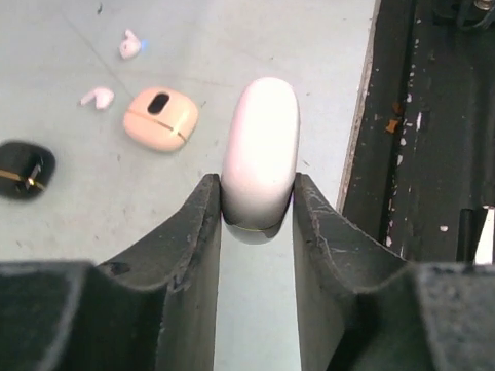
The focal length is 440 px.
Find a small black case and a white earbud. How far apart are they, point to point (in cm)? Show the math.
Small black case: pixel (18, 170), depth ≈ 32.0 cm
White earbud: pixel (103, 94), depth ≈ 35.0 cm
Offset in the image plane ≈ 7.7 cm
Depth offset = 35.0 - 32.0 = 3.0 cm
Total distance = √(offset in the image plane² + depth offset²) = √(7.7² + 3.0²) = 8.3 cm
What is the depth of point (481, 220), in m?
0.258
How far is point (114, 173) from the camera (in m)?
0.329
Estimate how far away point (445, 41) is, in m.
0.318
